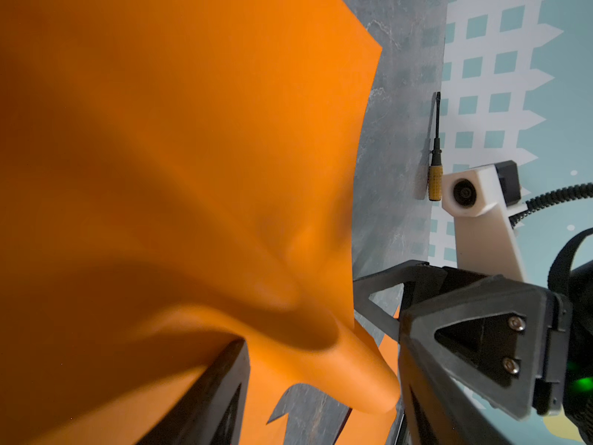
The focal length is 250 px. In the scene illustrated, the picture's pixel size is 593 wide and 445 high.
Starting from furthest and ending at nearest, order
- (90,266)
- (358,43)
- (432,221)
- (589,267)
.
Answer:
(432,221)
(589,267)
(358,43)
(90,266)

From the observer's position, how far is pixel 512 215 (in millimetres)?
177

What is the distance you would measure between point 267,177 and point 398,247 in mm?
238

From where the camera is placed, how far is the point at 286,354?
11.1 centimetres

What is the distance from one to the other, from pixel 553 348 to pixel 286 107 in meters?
0.194

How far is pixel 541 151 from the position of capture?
0.401 metres

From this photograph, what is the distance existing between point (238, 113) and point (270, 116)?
1.4cm

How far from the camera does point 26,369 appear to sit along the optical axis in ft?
0.183

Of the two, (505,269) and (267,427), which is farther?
(505,269)

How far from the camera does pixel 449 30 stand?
0.432 meters

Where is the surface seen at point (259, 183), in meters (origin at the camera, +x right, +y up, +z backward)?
(-0.013, 0.014, -0.094)

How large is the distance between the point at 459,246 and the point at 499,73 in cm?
40.1

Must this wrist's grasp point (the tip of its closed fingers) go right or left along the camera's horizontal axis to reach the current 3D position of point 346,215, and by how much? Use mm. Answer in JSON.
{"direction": "right", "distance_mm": 23}

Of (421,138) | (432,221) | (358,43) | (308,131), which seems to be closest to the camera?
(308,131)

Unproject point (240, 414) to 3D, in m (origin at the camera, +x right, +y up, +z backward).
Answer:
(-0.020, -0.067, -0.097)

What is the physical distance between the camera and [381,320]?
19.0cm

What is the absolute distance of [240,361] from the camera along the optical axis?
0.306 ft

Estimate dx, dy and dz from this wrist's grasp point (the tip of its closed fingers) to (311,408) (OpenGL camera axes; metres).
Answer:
(0.001, -0.061, -0.062)

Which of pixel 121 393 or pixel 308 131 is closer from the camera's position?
pixel 121 393

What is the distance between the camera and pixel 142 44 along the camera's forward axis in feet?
0.201

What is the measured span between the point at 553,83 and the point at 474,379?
49.7 cm

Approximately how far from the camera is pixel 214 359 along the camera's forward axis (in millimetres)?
89

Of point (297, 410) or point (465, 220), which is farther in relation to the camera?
point (465, 220)

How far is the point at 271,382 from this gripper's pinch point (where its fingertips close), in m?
0.037

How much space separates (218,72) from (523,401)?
0.688 ft

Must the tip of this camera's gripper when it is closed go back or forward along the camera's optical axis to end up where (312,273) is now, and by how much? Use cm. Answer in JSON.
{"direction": "forward", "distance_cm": 3.5}

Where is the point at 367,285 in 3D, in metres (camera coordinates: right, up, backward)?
(0.054, -0.044, -0.183)
